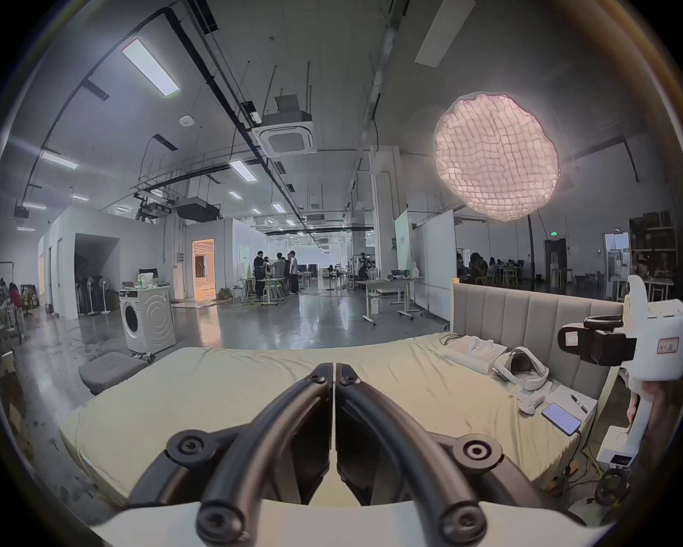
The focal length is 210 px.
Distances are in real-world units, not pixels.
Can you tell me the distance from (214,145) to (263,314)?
5.28m

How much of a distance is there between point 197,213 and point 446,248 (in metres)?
7.45

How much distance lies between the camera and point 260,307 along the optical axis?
203.49 inches

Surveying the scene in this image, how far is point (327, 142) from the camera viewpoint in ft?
18.94

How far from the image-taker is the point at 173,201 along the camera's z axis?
17.353 feet

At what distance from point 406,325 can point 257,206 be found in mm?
6711

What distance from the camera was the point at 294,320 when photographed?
12.869 ft

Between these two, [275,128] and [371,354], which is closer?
[371,354]

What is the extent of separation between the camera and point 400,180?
20.568 feet

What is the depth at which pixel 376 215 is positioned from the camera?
6288 mm

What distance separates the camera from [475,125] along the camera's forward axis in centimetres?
78.9

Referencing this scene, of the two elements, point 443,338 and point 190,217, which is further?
point 190,217

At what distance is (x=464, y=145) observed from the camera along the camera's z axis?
0.94 m

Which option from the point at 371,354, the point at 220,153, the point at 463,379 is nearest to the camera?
the point at 463,379

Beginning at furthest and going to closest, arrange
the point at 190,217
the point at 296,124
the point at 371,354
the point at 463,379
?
the point at 190,217, the point at 296,124, the point at 371,354, the point at 463,379

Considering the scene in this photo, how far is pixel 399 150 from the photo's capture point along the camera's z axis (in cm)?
613.8

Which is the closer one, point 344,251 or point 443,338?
point 443,338

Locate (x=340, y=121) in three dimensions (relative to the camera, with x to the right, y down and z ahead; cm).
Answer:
(-2.9, -430.4, 479.9)

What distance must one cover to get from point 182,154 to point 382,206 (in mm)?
6922

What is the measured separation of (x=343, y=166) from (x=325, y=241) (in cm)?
291.9

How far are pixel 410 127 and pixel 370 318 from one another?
541.8cm

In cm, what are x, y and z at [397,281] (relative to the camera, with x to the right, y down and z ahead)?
(100.1, 14.1, 358.1)

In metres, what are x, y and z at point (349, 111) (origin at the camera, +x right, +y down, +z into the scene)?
(0.214, -4.311, 4.410)
